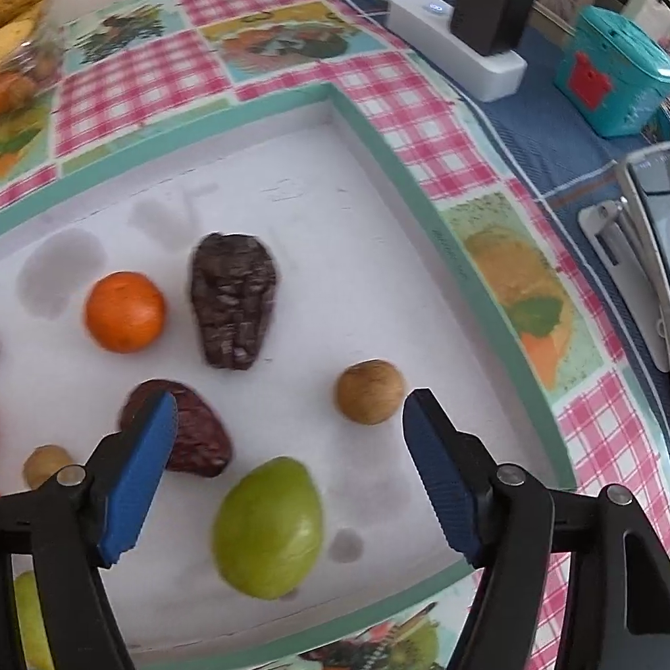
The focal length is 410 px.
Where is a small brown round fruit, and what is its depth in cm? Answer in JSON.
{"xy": [368, 392], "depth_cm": 14.3}
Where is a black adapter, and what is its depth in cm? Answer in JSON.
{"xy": [461, 30], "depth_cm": 22.2}
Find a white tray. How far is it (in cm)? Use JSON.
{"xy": [355, 234], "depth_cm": 19.3}
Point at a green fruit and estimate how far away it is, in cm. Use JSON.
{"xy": [270, 527], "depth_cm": 11.4}
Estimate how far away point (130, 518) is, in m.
0.07
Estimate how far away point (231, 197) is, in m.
0.20
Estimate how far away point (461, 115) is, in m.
0.22
